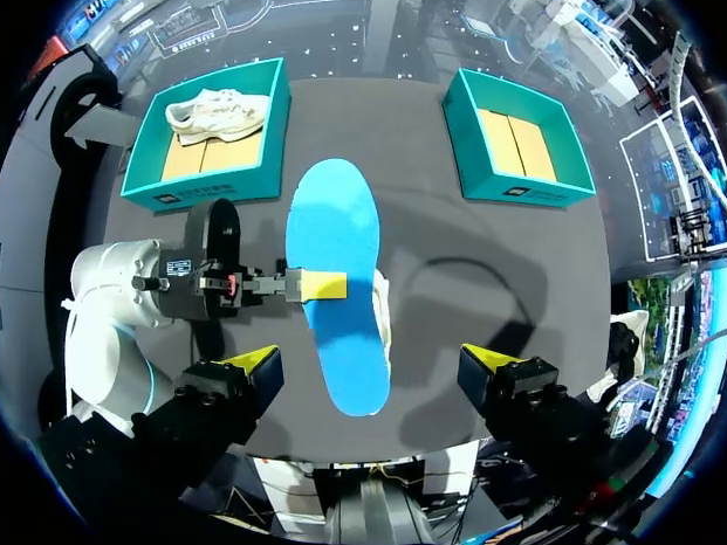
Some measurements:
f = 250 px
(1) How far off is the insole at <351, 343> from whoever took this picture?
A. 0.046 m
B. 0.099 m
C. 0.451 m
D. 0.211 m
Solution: D
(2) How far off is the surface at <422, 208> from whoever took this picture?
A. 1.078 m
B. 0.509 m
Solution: B
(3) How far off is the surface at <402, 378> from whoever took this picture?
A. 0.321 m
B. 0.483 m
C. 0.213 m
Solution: B
